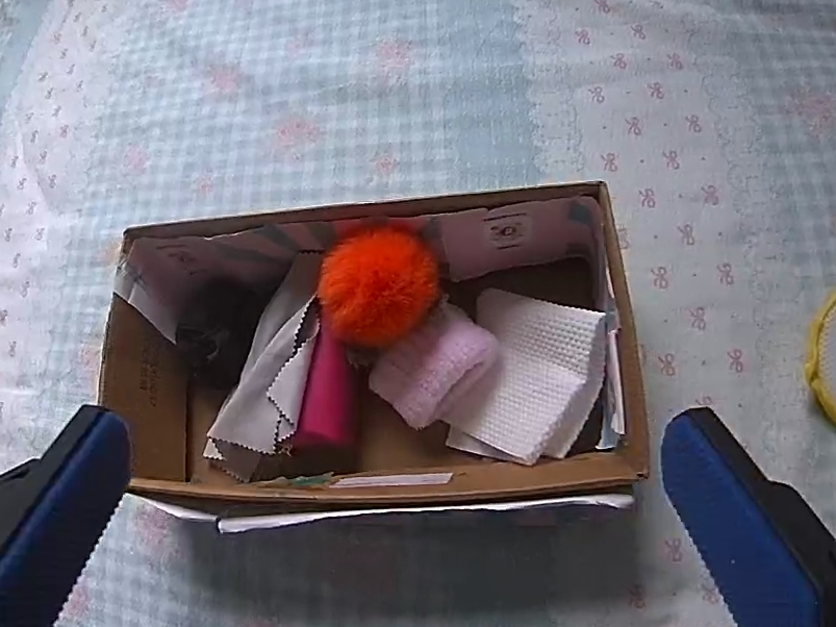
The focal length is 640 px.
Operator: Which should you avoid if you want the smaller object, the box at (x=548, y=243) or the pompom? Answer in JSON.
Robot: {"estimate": "the box"}
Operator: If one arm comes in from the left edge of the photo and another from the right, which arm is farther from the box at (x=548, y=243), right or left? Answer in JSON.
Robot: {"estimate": "left"}
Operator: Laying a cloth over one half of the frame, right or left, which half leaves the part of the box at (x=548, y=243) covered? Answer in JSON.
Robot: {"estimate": "right"}
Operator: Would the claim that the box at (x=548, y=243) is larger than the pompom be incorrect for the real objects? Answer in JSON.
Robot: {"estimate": "no"}
